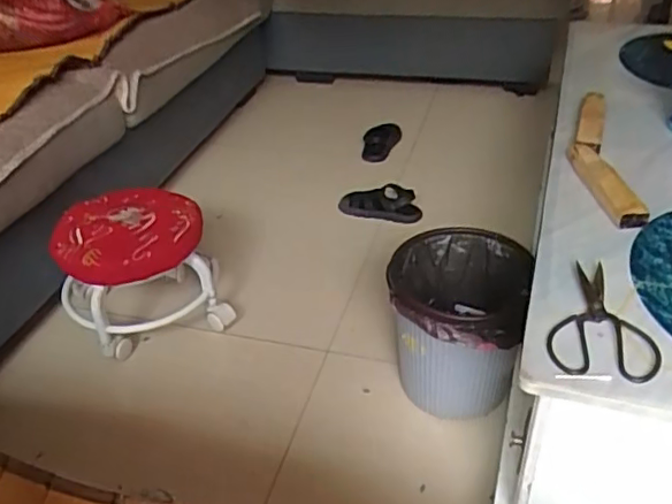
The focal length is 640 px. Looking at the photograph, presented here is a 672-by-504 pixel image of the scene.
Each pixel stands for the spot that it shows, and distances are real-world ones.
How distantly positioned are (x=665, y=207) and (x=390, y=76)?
1391 millimetres

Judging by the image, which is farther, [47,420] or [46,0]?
[46,0]

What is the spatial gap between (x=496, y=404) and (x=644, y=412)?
439 millimetres

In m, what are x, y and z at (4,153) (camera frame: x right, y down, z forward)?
(-0.590, -0.175, 1.143)

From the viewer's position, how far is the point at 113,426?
1196 mm

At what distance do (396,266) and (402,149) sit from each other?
985mm

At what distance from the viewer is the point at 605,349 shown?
721mm

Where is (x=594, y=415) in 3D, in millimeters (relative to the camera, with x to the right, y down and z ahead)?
(282, 179, 703)

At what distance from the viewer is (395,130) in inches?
79.65

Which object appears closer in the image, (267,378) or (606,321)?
(606,321)

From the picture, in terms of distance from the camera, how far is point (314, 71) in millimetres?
2310

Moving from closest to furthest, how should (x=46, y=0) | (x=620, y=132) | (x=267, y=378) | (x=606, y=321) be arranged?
(x=606, y=321) < (x=620, y=132) < (x=267, y=378) < (x=46, y=0)

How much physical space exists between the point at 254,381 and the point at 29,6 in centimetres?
99.0

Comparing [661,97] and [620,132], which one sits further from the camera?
[661,97]

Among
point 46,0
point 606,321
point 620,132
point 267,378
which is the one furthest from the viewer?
point 46,0

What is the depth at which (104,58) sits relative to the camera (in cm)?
146.4

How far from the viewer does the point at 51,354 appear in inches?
51.26

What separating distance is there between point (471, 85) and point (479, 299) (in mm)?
1244

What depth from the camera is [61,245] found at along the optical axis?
47.86 inches

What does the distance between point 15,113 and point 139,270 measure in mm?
407

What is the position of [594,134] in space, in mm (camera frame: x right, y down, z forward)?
(444, -203, 1106)

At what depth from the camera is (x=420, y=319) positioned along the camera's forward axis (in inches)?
38.80

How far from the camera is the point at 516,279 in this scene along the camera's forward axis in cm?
115.7
